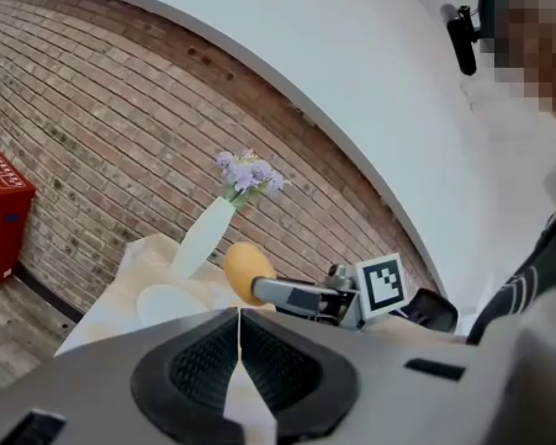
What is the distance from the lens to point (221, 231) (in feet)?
1.365

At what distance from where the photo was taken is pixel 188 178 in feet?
2.093

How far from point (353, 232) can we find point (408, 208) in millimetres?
332

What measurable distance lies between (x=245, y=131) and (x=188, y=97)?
0.264 m

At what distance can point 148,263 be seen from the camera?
0.343 metres

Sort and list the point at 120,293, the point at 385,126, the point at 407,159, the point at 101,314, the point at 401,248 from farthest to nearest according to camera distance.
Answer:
1. the point at 401,248
2. the point at 407,159
3. the point at 385,126
4. the point at 120,293
5. the point at 101,314

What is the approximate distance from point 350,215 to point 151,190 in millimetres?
933

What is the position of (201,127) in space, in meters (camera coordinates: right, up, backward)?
(-0.279, 0.365, -0.615)

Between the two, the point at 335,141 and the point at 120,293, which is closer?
the point at 120,293

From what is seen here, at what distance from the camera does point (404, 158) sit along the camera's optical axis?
33.59 inches

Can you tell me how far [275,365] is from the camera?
0.254 feet

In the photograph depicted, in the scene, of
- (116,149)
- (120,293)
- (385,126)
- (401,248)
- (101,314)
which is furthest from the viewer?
(401,248)

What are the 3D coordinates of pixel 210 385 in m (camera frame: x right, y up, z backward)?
(-0.030, -0.082, -0.072)

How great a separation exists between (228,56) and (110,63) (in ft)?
1.633

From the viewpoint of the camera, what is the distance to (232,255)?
25.1 centimetres

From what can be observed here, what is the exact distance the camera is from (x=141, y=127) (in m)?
0.527

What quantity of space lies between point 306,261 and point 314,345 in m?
0.874

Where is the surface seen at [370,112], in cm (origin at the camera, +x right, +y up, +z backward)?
(41.6, 46.3, -72.1)

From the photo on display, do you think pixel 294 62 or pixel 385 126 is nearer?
pixel 294 62

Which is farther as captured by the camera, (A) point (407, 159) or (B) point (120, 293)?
(A) point (407, 159)

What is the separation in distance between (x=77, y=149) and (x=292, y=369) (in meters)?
0.930

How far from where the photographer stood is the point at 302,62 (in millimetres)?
568

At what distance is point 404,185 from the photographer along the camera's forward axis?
890mm
